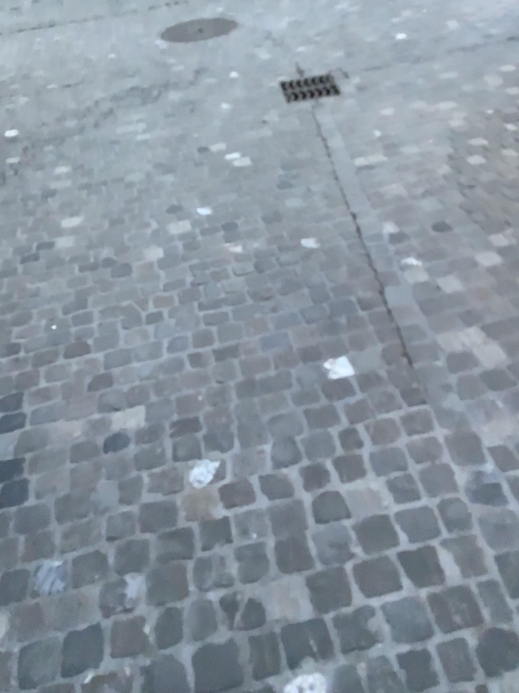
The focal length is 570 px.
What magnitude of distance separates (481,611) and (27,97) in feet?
16.6

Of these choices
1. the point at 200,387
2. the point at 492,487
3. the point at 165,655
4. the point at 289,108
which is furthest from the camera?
the point at 289,108

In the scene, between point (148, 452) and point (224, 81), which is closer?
point (148, 452)

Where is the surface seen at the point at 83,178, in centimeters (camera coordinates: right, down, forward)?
(-103, -95, 334)

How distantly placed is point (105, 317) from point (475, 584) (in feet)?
5.22

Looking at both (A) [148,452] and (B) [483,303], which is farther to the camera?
(B) [483,303]

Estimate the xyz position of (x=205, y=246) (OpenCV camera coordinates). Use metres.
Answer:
(-0.24, -0.42, 2.56)

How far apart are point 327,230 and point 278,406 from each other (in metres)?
1.09

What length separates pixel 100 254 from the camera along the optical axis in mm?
2619

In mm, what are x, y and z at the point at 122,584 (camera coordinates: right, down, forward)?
(-328, 589, 1359)

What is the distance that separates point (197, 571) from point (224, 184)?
86.1 inches

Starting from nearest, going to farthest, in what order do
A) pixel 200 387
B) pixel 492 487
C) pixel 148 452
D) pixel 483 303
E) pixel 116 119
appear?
pixel 492 487 < pixel 148 452 < pixel 200 387 < pixel 483 303 < pixel 116 119

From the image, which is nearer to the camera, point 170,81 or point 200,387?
point 200,387

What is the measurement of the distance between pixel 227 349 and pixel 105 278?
30.4 inches

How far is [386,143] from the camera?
3184mm

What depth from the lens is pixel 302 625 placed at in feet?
4.06

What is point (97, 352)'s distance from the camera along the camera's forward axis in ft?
6.79

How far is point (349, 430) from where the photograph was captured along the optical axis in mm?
1652

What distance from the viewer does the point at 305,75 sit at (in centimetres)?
438

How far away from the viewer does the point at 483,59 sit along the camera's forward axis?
402 centimetres

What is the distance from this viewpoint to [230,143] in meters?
3.49

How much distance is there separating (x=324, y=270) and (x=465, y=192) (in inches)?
33.9

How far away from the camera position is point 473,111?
11.0 ft
